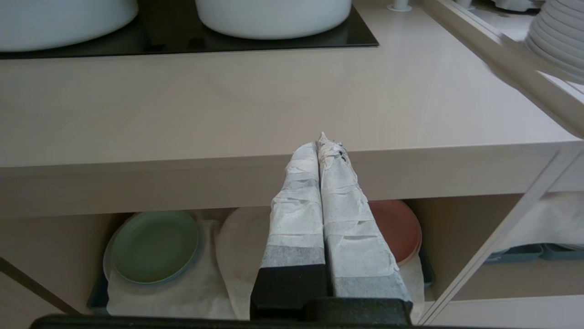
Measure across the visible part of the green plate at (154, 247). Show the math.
Real size ~ 20.2 cm
Edge pixels: (112, 248), (197, 246)
Size in pixels = sqrt((197 - 112)**2 + (248 - 246)**2) = 85 px
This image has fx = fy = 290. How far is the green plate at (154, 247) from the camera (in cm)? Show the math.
Depth = focal length * real size / size in pixels = 290 * 20.2 / 85 = 68.9 cm
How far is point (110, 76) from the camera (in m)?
0.432
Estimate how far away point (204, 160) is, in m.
0.307
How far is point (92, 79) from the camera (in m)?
0.428
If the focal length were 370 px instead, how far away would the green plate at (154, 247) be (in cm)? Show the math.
Depth = focal length * real size / size in pixels = 370 * 20.2 / 85 = 87.9 cm
